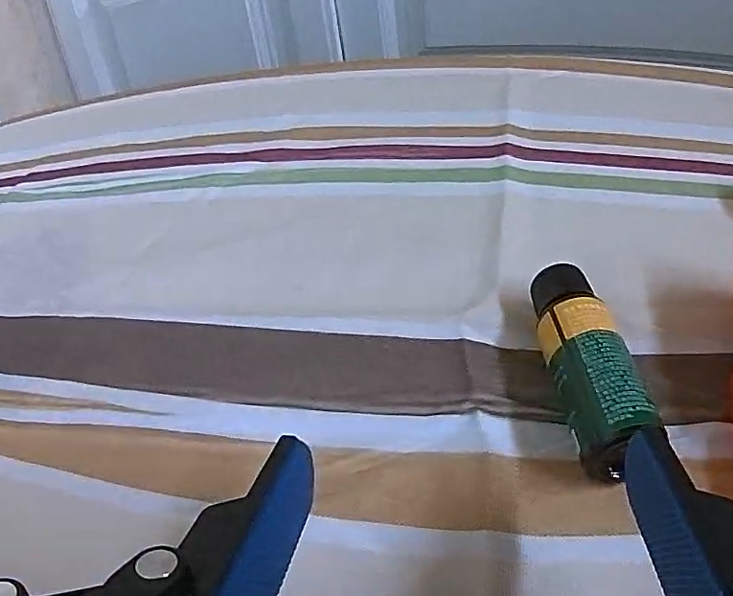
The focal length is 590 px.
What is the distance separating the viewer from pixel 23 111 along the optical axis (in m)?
0.652

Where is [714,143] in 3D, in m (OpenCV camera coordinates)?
(0.171, -0.079, 0.250)

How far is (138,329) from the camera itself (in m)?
0.214

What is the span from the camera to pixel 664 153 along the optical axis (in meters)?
0.246

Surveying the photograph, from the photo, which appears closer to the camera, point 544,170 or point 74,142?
point 544,170

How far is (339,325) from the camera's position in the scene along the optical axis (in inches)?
7.83

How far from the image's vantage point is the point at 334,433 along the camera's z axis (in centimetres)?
16.8

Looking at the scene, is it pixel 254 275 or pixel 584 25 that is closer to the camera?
pixel 254 275

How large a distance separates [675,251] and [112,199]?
27.0 centimetres

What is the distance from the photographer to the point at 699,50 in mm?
557

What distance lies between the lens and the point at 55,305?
0.235 metres

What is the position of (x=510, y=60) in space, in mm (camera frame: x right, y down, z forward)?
(86, -150, 340)

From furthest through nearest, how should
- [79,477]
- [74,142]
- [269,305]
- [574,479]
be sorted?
[74,142] → [269,305] → [79,477] → [574,479]

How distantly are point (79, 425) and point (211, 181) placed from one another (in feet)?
0.468

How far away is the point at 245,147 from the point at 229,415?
17.0 centimetres

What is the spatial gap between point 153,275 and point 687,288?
0.209 metres

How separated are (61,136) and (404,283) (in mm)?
310

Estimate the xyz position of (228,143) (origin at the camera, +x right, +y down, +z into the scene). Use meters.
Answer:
(-0.078, -0.084, 0.311)

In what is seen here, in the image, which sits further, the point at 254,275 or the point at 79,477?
the point at 254,275

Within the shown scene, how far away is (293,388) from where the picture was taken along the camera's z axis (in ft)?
0.600

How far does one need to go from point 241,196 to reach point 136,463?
0.138 m

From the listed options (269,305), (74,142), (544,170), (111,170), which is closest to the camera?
(269,305)

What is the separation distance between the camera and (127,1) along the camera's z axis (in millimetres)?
611
